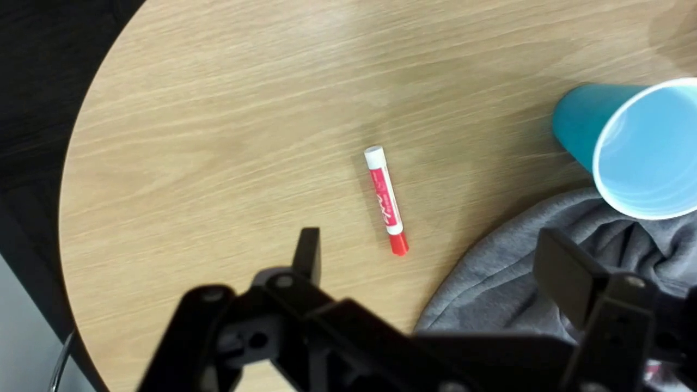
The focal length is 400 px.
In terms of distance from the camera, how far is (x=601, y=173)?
1.094 ft

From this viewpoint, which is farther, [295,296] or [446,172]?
[446,172]

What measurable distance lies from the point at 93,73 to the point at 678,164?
1275 mm

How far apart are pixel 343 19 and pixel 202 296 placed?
30.3 centimetres

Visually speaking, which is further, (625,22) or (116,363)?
(116,363)

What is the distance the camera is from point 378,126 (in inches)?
14.92

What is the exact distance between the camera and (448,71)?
358mm

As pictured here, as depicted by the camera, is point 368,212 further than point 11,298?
No

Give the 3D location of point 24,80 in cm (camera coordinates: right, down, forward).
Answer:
(-90.8, -32.5, 110.9)

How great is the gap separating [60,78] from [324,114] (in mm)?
1092

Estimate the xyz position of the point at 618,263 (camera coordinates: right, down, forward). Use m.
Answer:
(0.246, 0.061, 0.370)

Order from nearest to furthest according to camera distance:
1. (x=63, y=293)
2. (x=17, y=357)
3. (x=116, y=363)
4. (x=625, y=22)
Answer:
(x=625, y=22) → (x=116, y=363) → (x=17, y=357) → (x=63, y=293)

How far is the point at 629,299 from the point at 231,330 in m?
0.10

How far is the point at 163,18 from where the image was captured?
35.4 centimetres

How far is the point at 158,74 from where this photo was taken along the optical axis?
0.37m

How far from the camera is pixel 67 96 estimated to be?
111.9 centimetres

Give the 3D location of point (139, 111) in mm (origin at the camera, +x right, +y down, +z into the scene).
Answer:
(-206, -83, 386)

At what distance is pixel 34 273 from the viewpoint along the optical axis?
133.4 centimetres

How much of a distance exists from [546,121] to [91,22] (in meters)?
1.16

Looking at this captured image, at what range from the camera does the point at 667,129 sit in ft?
0.99

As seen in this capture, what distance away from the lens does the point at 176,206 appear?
1.384 feet

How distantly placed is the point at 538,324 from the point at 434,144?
0.20 meters

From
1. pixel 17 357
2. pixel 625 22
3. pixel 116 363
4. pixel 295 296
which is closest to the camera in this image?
pixel 295 296
